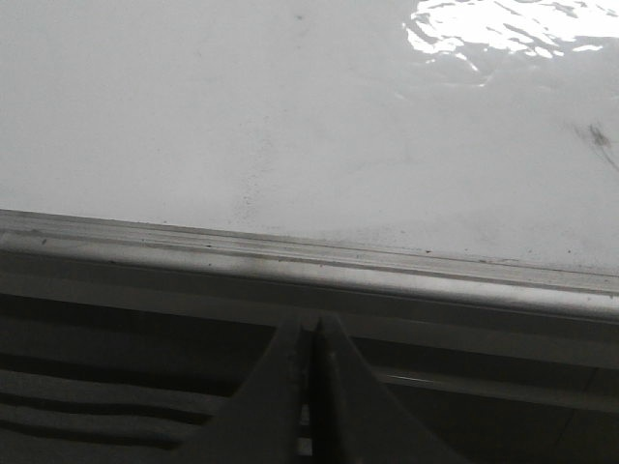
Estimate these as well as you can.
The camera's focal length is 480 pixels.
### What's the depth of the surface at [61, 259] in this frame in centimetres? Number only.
22.1

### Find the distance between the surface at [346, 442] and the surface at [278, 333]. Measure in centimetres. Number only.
3.7

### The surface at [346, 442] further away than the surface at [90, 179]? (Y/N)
N

